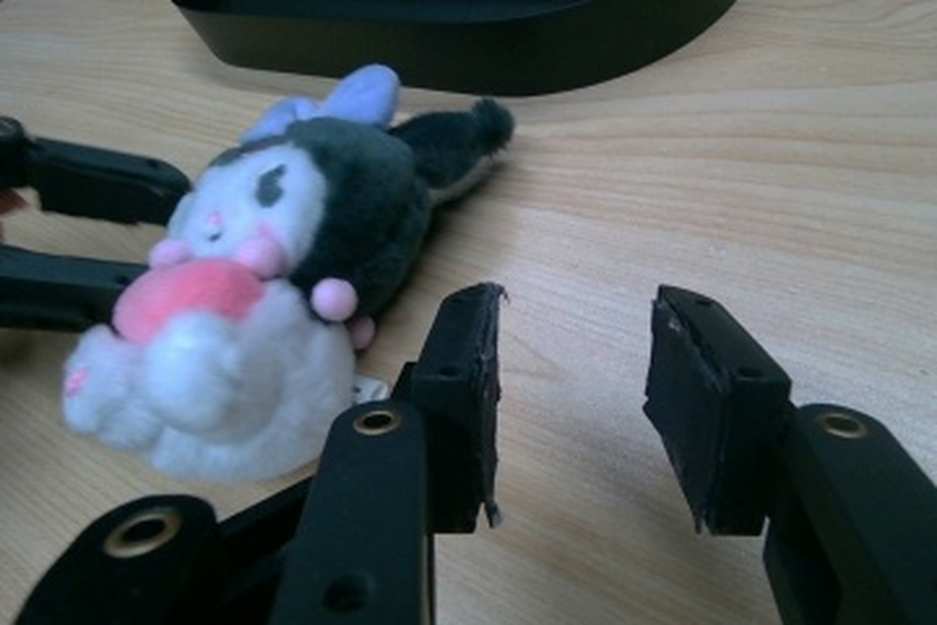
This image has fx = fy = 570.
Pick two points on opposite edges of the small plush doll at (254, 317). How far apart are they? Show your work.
Real size ~ 9.6 cm
Opposite edges: (153, 462), (387, 127)
Size in the image = sqrt((387 - 153)**2 + (462 - 127)**2) = 409 px
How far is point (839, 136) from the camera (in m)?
0.16
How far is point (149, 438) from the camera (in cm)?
11.5
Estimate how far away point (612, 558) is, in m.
0.12
